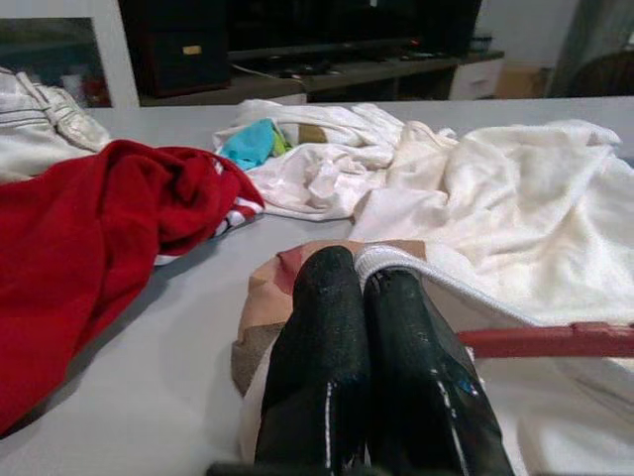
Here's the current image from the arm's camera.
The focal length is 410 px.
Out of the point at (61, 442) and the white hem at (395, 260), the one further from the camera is the point at (61, 442).
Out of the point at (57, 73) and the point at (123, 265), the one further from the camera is the point at (57, 73).
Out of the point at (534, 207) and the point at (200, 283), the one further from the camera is the point at (534, 207).
